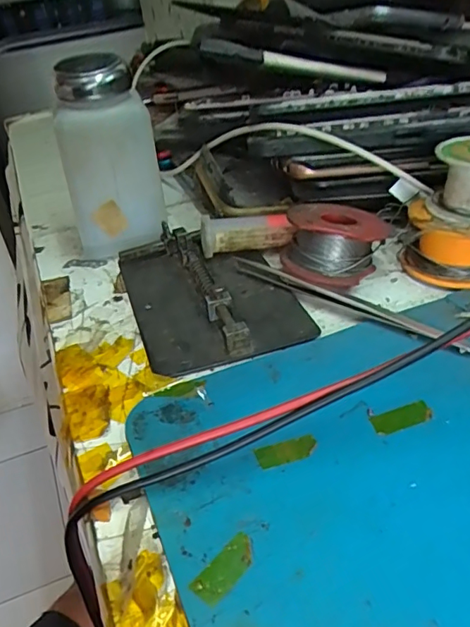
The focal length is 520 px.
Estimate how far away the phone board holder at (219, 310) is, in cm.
26.8
